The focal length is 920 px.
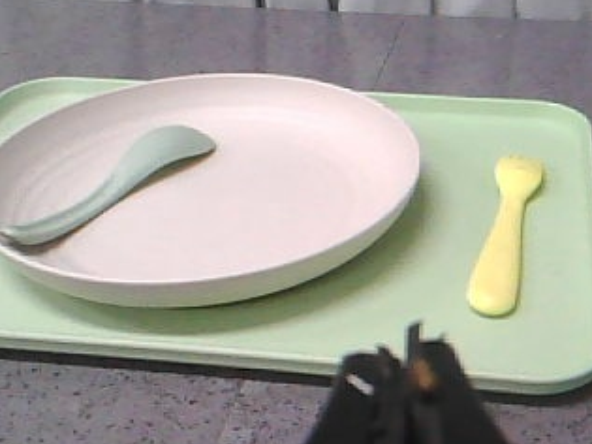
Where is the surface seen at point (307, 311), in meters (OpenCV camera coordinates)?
(0.005, 0.040, 0.417)

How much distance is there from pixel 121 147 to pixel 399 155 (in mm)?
167

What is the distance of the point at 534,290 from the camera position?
41.8cm

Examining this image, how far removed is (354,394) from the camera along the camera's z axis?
100mm

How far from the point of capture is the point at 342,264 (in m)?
0.45

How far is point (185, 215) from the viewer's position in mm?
493

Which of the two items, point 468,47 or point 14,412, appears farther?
point 468,47

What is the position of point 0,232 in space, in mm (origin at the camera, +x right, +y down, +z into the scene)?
(-138, 4, 456)

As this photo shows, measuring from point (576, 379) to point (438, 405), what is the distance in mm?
274

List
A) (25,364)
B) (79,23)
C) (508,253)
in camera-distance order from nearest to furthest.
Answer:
1. (25,364)
2. (508,253)
3. (79,23)

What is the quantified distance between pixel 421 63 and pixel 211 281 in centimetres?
34.7

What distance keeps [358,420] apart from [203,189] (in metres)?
0.43

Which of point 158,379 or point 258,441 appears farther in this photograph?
point 158,379

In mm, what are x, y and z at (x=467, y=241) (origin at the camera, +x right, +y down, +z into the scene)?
(85, 10, 457)

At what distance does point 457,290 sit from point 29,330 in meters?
0.19

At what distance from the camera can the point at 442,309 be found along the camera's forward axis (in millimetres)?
412

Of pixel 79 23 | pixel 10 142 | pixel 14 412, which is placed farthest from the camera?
pixel 79 23

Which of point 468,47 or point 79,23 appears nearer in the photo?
point 468,47

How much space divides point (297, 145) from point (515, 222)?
150mm

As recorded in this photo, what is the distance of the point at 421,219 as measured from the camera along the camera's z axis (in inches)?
18.86

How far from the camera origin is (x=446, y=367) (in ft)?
0.35

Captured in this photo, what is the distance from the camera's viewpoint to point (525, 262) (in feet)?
1.44

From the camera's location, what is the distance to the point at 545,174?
510mm
